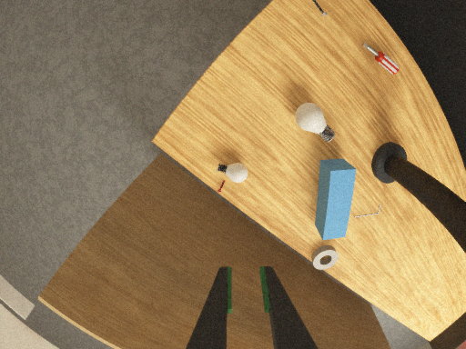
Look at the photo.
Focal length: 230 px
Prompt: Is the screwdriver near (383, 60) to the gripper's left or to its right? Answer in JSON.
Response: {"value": "right"}

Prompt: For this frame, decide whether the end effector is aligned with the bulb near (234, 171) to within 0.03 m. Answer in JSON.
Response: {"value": false}

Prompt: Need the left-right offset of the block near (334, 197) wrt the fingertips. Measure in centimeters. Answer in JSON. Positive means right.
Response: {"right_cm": 18.2}

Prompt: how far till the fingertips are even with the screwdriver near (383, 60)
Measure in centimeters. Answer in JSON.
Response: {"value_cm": 29.8}

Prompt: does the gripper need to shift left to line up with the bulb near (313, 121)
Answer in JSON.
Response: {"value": false}

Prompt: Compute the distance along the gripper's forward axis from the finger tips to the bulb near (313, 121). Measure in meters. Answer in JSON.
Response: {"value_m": 0.271}

